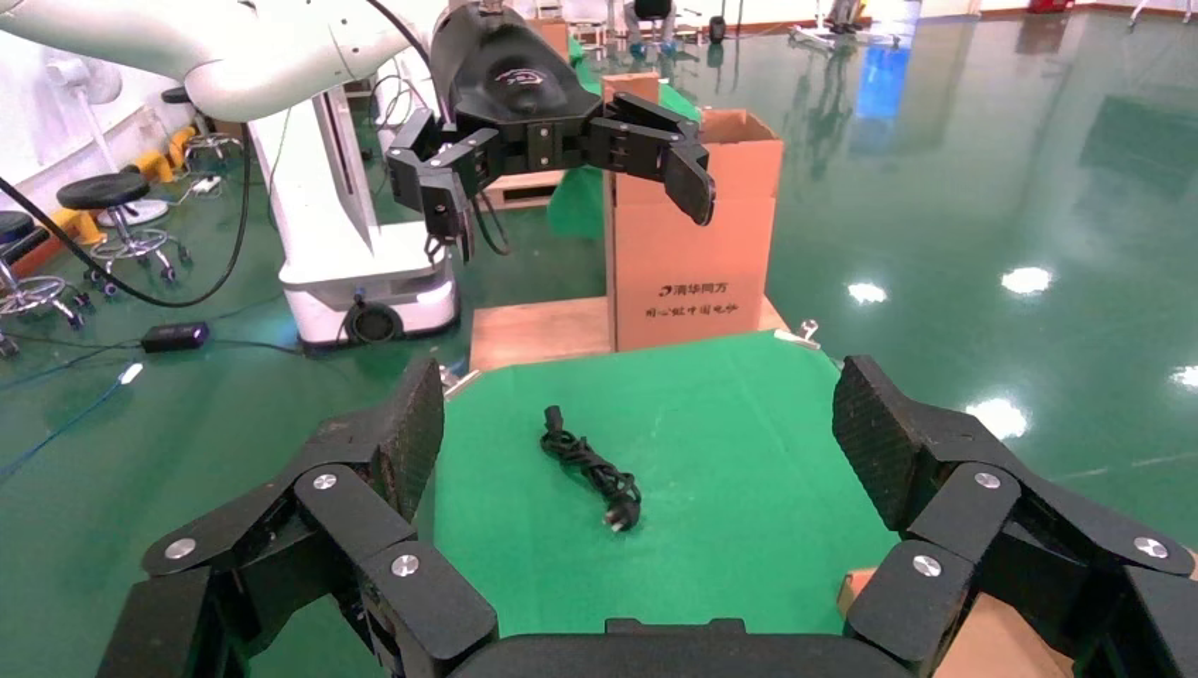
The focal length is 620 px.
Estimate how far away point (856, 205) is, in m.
3.090
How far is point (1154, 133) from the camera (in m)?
3.768
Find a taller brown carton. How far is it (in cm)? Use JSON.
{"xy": [688, 269], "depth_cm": 158.1}
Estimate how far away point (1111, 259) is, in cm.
255.1
